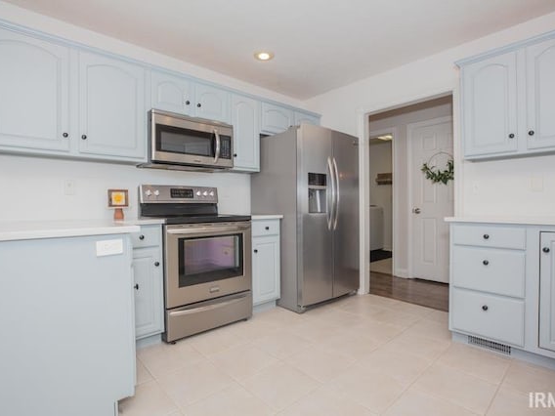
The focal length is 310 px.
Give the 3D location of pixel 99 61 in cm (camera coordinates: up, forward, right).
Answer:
(105, 220, -127)

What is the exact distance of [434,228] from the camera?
4.08 m

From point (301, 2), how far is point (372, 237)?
16.6 ft

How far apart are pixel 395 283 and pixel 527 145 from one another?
2.35 metres

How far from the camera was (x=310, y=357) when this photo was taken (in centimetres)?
206

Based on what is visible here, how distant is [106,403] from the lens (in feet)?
4.75

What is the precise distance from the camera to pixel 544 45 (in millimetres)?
2104

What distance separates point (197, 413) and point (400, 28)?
2.94 meters

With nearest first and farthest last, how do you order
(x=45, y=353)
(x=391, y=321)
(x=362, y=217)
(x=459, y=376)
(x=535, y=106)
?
1. (x=45, y=353)
2. (x=459, y=376)
3. (x=535, y=106)
4. (x=391, y=321)
5. (x=362, y=217)

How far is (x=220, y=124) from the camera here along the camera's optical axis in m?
2.80

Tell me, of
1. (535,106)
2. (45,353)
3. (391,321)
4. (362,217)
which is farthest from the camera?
(362,217)

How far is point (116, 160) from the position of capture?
2322 mm

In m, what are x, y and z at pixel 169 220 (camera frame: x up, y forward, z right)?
(-0.09, 2.26, -0.79)

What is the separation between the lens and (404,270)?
172 inches

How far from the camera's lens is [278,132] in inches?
131

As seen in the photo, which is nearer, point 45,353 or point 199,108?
point 45,353

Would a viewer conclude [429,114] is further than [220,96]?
Yes

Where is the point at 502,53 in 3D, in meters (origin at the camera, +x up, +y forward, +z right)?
(1.14, 2.27, 1.65)

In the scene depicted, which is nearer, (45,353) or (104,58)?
(45,353)

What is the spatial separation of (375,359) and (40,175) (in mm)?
2641

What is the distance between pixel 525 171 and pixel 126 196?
317 cm

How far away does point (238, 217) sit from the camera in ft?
8.63

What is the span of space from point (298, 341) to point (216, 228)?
42.0 inches
